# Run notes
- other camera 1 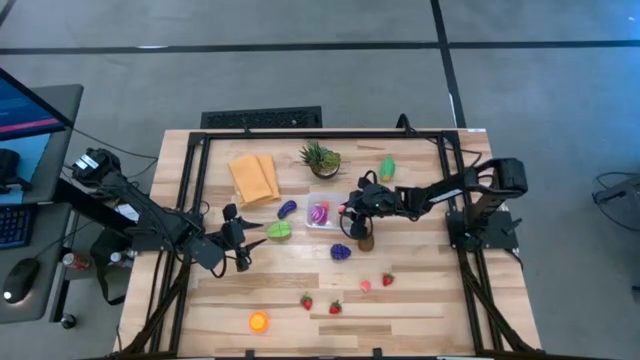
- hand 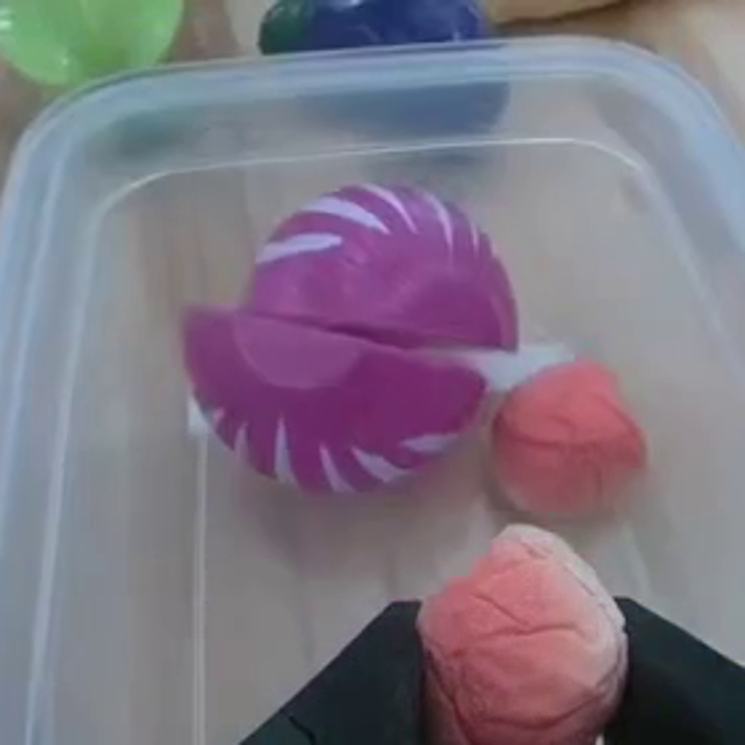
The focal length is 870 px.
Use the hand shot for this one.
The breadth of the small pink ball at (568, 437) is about 28 millimetres.
